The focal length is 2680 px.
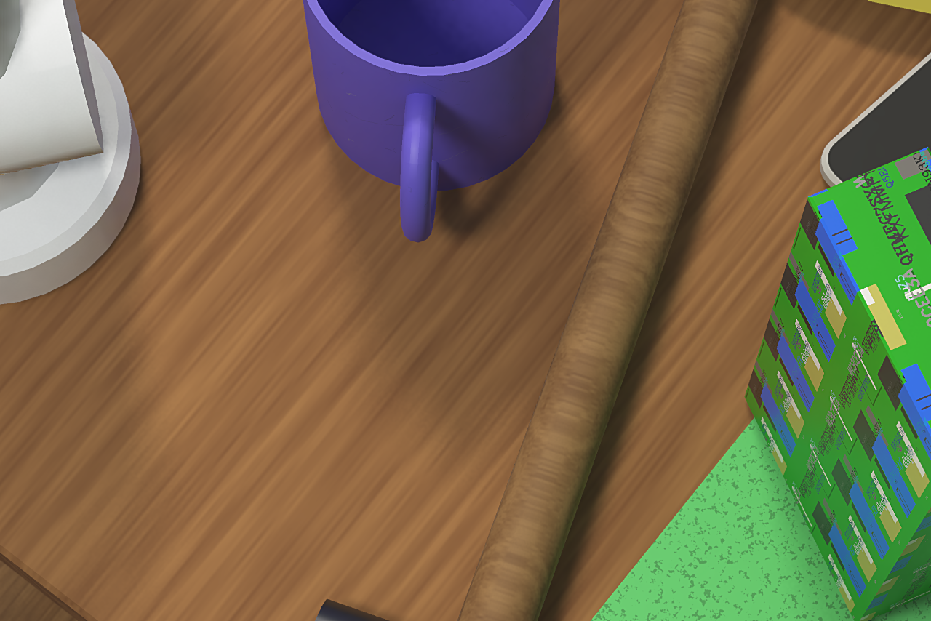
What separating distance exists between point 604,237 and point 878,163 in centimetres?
10.3

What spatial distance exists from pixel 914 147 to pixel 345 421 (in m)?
0.223

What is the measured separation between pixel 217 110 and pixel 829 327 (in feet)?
0.914

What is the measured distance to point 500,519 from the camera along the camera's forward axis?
889 millimetres

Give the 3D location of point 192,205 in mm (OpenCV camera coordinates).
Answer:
(-97, -37, 949)

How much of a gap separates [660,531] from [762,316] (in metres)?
0.085

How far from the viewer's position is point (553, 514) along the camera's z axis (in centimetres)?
88.6

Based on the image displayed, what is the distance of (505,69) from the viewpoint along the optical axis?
0.869 metres

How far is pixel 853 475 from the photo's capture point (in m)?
0.820

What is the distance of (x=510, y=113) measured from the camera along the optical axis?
90.7 cm

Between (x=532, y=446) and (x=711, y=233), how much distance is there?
0.109m

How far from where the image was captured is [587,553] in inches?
35.73

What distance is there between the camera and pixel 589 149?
955mm

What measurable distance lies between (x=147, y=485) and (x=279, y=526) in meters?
0.048

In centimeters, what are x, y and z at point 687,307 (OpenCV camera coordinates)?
(7.8, -0.1, 93.6)

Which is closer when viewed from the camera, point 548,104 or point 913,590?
point 913,590

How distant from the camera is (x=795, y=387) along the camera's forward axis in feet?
2.777

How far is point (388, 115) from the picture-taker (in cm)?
89.3

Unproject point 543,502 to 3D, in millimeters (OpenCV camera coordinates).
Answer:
(26, 63, 886)

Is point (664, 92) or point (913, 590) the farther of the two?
point (664, 92)
